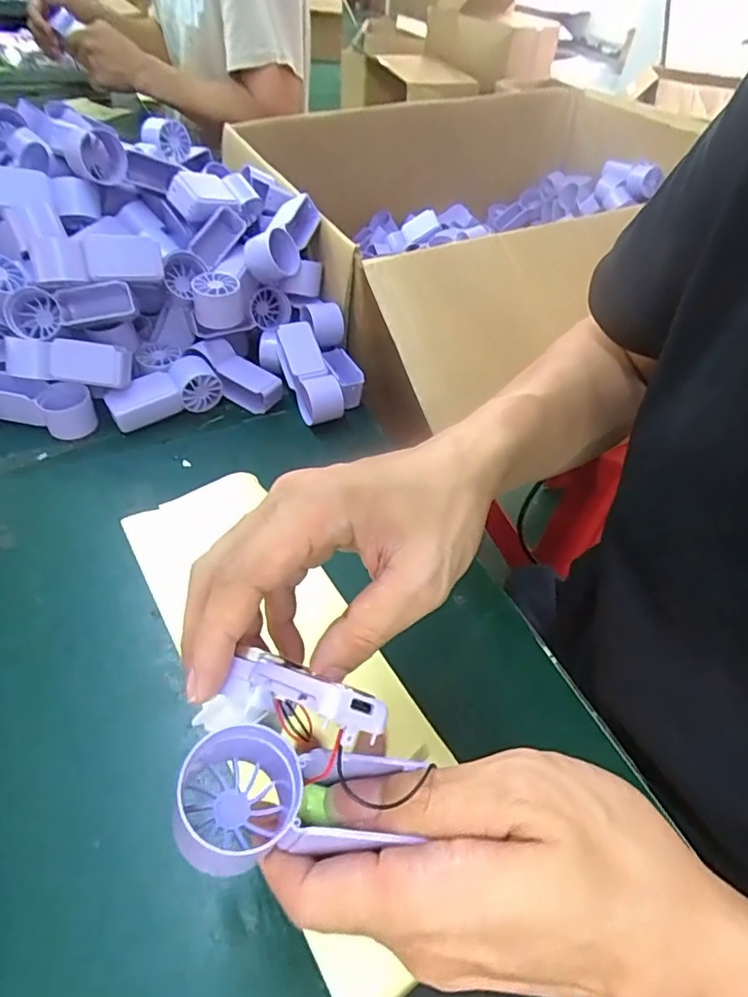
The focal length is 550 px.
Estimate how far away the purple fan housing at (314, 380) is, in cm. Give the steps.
Edge pixels: (288, 323), (330, 421)
True size ≈ 9.5 cm
Size in pixels = √((330 − 288)² + (421 − 323)²) = 107 px
Depth = focal length × true size / size in pixels = 550 × 9.5 / 107 = 48.8 cm
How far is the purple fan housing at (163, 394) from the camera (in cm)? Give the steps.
Edge pixels: (114, 421), (216, 374)
True size ≈ 9.7 cm
Size in pixels = √((216 − 114)² + (421 − 374)²) = 112 px
Depth = focal length × true size / size in pixels = 550 × 9.7 / 112 = 47.6 cm
